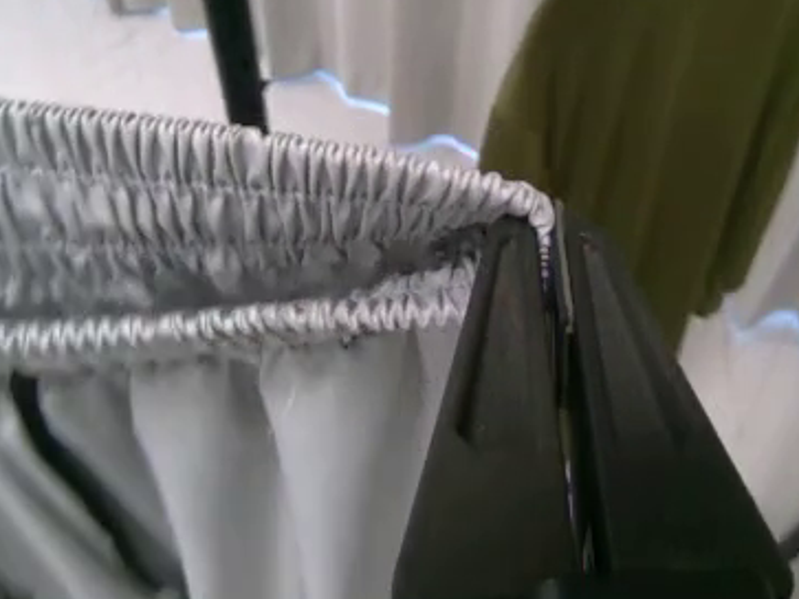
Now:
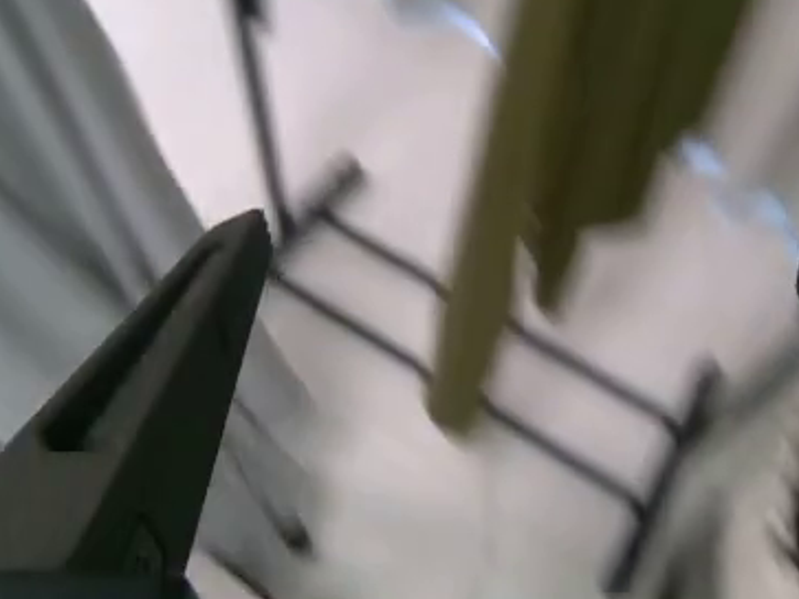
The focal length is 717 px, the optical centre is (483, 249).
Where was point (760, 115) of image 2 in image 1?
[774, 232]
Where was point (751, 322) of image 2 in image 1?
[783, 446]
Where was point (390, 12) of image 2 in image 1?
[401, 139]
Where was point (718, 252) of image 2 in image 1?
[743, 371]
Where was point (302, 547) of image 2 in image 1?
out of view
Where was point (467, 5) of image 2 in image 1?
[476, 130]
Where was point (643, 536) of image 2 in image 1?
out of view
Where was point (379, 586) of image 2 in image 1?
out of view
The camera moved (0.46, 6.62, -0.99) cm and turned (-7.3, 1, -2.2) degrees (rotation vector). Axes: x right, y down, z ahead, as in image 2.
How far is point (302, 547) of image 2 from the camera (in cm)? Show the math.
Match in image 1: out of view, so can't triangulate
Estimated depth: about 95.1 cm
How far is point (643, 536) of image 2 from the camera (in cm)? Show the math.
Match in image 1: out of view, so can't triangulate
Estimated depth: about 100.1 cm
